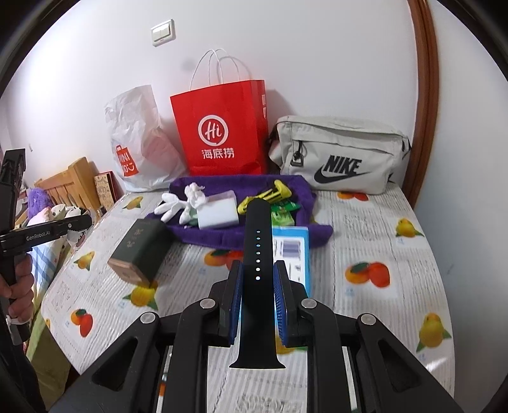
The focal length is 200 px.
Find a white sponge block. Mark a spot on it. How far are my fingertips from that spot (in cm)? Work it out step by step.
Where the fingertips would meet: pixel (259, 270), depth ≈ 12.9 cm
White sponge block: pixel (219, 213), depth ≈ 38.0 cm
Forward = object depth − fingertip depth = 38.0 − 12.9 = 25.1 cm
Right of the fingertips ≈ -7.7 cm
Down from the fingertips ≈ -4.3 cm
Straight-line distance = √(forward² + right² + down²) = √(25.1² + (-7.7)² + (-4.3)²) = 26.6 cm
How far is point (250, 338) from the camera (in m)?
0.092
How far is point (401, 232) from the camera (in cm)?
33.8
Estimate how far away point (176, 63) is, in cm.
43.8
